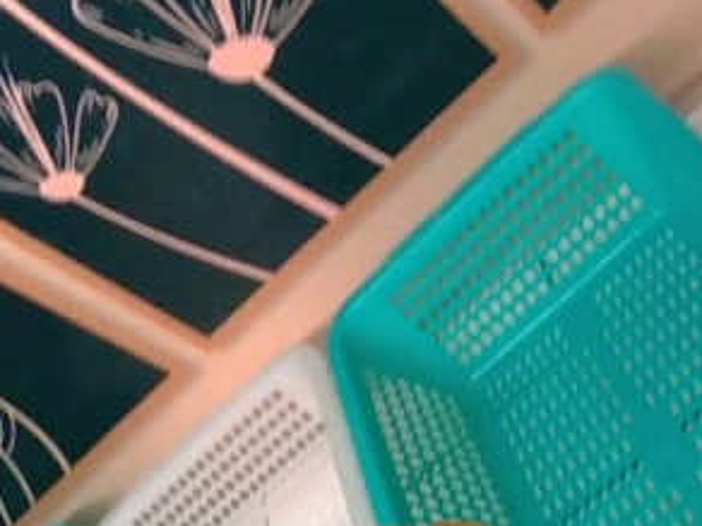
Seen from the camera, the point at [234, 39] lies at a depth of 60.5 cm.
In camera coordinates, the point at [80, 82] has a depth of 60.2 cm.
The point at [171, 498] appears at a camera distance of 71.5 cm.
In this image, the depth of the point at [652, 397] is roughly 55.3 cm.
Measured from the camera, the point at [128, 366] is 74.3 cm away.
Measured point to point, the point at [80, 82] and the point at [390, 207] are 23.3 cm apart.
